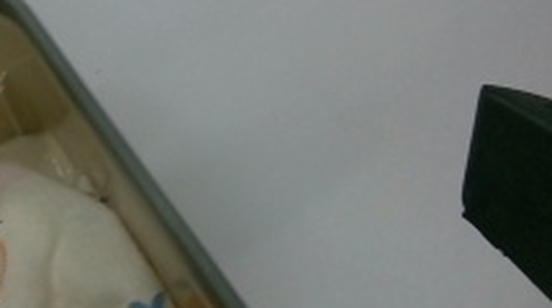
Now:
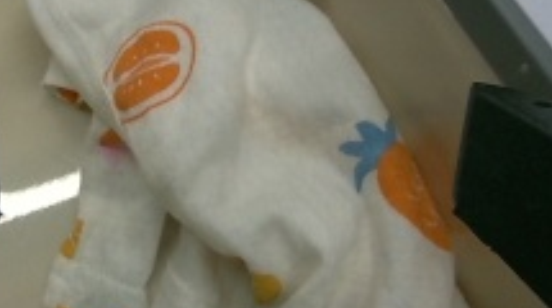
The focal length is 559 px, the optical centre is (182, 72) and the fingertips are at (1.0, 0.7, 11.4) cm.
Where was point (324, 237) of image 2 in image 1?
out of view
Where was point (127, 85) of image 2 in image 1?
out of view
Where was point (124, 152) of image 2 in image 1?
out of view
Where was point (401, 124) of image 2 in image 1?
[175, 294]
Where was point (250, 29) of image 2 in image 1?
[54, 234]
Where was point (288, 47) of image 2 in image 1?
[83, 245]
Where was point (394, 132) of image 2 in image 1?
[161, 305]
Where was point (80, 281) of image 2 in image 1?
out of view
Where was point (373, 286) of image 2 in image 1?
out of view
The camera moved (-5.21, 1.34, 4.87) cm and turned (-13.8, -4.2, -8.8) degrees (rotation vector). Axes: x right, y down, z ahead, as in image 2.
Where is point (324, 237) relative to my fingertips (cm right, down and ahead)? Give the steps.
Match in image 1: out of view, so can't triangulate
Depth: about 12.8 cm
Right of the camera = (x - centre x) * depth / focal length = (324 - 182) * 12.8 / 559 = 3.3 cm
Down from the camera = (y - centre y) * depth / focal length = (237 - 72) * 12.8 / 559 = 3.8 cm
From the fingertips = (right, down, depth) - fingertips = (3.3, 3.8, 12.8) - (1.0, 0.7, 11.4) = (2.3, 3.1, 1.4) cm
If I closed now, would that point be between the fingertips? no
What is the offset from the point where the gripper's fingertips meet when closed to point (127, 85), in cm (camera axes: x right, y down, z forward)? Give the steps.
Match in image 1: out of view, so can't triangulate
Depth: about 14.2 cm
Right of the camera = (x - centre x) * depth / focal length = (127 - 182) * 14.2 / 559 = -1.4 cm
Down from the camera = (y - centre y) * depth / focal length = (85 - 72) * 14.2 / 559 = 0.3 cm
From the fingertips = (right, down, depth) - fingertips = (-1.4, 0.3, 14.2) - (1.0, 0.7, 11.4) = (-2.4, -0.4, 2.8) cm
If I closed now, would that point be between the fingertips? no
